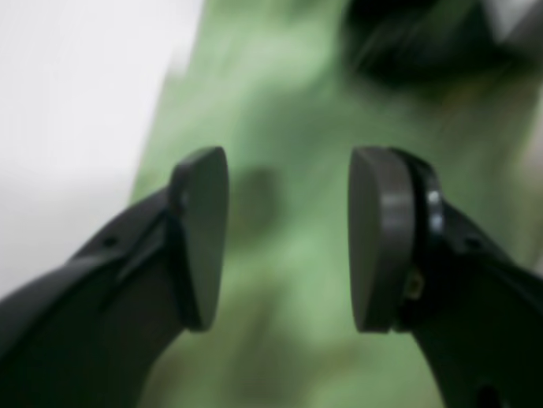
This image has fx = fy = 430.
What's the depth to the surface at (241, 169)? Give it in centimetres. 19.9 cm
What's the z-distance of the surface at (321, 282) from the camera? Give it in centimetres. 19.6 cm
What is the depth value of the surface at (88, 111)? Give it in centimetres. 20.5 cm
